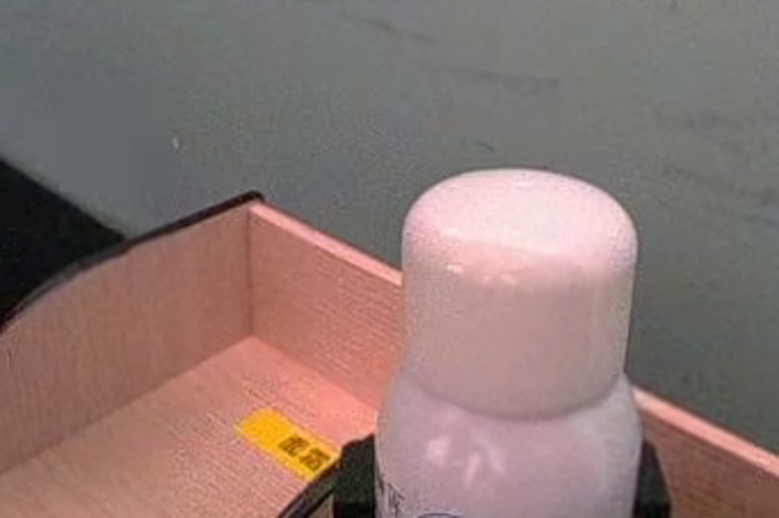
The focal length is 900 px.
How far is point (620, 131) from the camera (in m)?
0.305
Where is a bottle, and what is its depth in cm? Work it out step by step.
Pixel: (510, 418)
Edge pixels: (380, 419), (638, 419)
Size in pixels = 638 − 380 = 258 px
Physical size ≈ 3.8 cm
Distance from the camera = focal length × physical size / size in pixels = 900 × 3.8 / 258 = 13.3 cm
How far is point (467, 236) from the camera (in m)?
0.117
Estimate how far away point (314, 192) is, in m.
0.423
